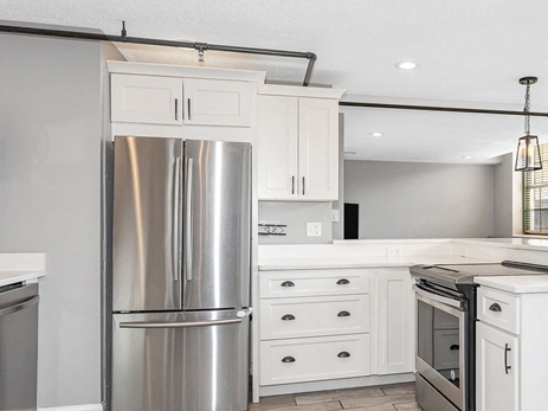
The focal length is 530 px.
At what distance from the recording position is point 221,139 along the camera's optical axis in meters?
3.63

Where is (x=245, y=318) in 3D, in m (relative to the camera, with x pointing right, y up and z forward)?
(-0.15, -0.72, 3.44)

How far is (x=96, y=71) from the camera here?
3.43 meters

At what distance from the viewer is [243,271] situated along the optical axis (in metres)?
3.45

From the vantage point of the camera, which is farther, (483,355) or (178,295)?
(178,295)

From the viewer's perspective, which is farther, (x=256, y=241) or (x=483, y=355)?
(x=256, y=241)

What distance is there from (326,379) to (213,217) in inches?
56.5

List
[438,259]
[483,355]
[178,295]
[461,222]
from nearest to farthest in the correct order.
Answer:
[483,355], [178,295], [438,259], [461,222]

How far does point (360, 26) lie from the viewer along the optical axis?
307 cm

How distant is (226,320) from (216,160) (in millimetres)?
993

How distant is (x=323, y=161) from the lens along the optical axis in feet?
13.2

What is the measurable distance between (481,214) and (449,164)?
1269mm

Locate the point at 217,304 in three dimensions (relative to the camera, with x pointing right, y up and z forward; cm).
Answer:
(-32, -62, 339)

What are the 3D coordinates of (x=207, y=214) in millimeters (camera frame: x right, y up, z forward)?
(-375, -63, 3387)

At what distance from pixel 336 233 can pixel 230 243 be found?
2.00 m

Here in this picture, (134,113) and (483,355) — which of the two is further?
(134,113)

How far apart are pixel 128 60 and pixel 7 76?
0.86 metres

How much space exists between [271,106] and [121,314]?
175 centimetres

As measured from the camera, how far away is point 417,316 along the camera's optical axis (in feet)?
11.3

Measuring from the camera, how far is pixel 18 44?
11.2 feet

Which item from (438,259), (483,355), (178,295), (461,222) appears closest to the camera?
(483,355)

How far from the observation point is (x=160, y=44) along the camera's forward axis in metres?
3.39

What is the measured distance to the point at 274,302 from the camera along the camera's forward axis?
12.2ft
